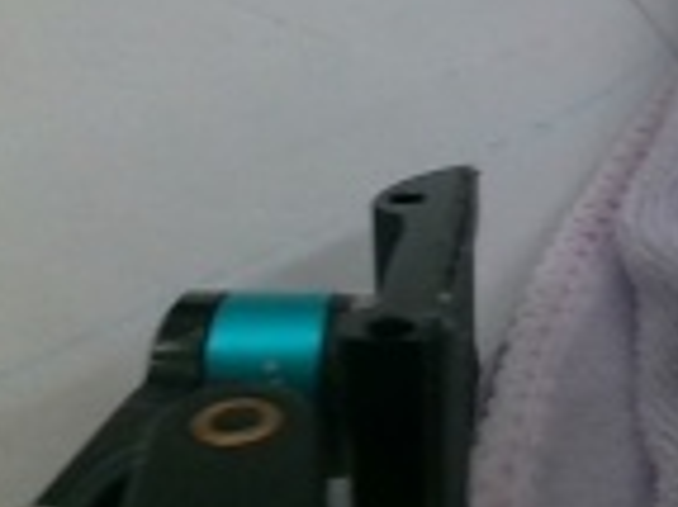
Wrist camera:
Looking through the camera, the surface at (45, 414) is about 11 cm away.
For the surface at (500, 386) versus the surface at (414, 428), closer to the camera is the surface at (414, 428).
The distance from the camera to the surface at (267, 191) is 12 cm.
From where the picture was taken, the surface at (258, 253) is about 12 cm away.
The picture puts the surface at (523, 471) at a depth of 9 cm.
